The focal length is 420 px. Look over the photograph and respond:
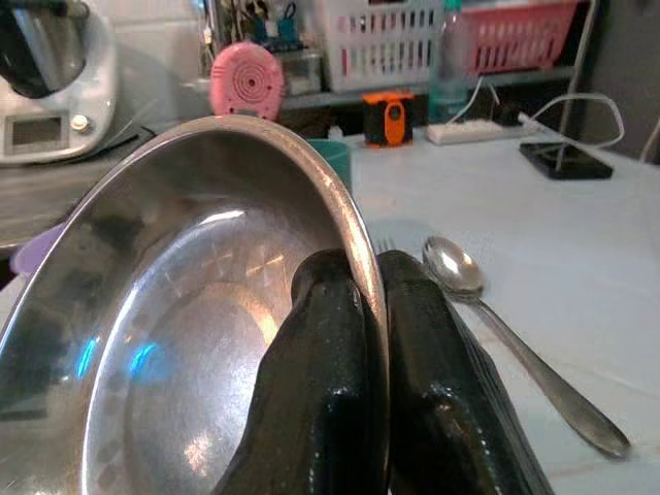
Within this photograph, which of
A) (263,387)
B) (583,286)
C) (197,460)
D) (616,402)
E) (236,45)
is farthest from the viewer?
(236,45)

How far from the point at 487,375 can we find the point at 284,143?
0.071 metres

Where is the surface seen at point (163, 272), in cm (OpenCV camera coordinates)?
(-6.8, 1.2, 16.9)

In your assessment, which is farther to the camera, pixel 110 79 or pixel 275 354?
pixel 110 79

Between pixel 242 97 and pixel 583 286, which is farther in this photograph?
pixel 242 97

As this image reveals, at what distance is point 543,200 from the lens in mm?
459

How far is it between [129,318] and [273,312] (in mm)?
74

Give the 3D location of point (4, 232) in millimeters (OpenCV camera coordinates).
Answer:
(-399, -14, 509)

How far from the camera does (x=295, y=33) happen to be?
906 mm

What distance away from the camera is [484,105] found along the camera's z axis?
0.815 m

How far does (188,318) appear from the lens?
0.158m

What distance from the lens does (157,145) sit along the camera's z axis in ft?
0.451

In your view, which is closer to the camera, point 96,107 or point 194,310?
point 194,310

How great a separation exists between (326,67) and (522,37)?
37.5 centimetres

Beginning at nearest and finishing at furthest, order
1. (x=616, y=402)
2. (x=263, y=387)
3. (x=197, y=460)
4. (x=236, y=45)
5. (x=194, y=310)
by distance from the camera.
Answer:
(x=263, y=387) → (x=197, y=460) → (x=194, y=310) → (x=616, y=402) → (x=236, y=45)

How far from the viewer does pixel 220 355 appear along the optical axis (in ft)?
0.462

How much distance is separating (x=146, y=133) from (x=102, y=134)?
0.668 ft

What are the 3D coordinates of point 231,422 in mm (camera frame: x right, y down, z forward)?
(-30, 54, 126)

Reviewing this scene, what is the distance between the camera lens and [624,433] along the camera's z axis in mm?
195

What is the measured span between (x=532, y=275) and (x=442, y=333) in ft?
0.968

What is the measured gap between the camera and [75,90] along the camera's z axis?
81.5cm

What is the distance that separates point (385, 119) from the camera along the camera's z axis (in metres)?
0.690

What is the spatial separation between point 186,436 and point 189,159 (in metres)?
0.091
